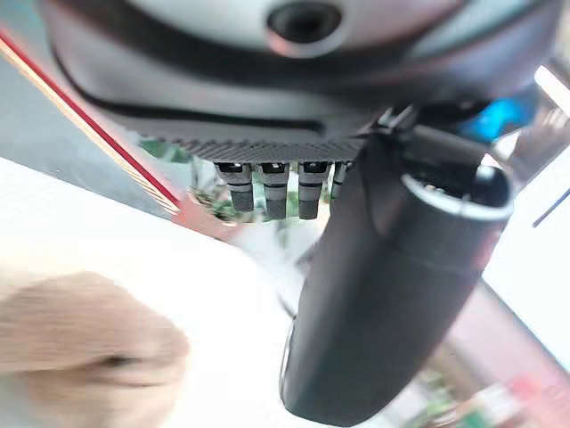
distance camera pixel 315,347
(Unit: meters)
0.078 meters from the camera.
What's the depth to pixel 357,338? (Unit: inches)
It's roughly 2.7 inches from the lens.
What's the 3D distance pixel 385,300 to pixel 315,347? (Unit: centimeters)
2.9 centimeters
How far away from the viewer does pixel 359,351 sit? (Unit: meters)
Depth: 0.072 meters.
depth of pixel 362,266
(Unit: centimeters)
I'd estimate 6.0 centimeters.
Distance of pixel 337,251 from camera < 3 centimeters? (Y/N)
N
